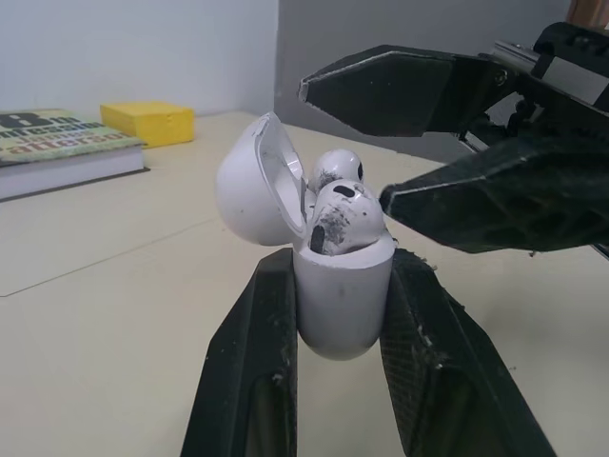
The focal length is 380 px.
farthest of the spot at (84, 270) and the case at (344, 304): spot at (84, 270)
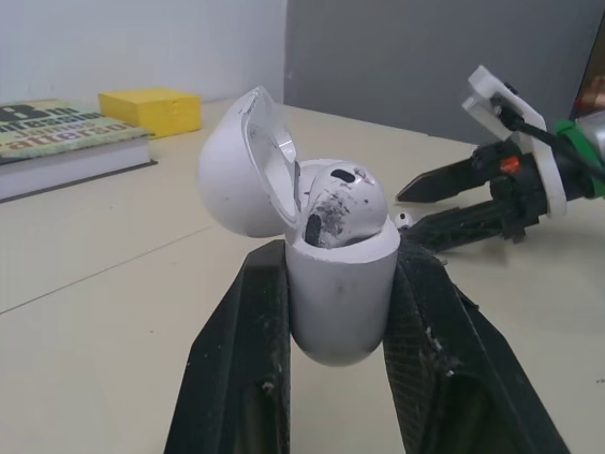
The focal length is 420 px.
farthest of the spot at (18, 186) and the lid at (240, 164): spot at (18, 186)
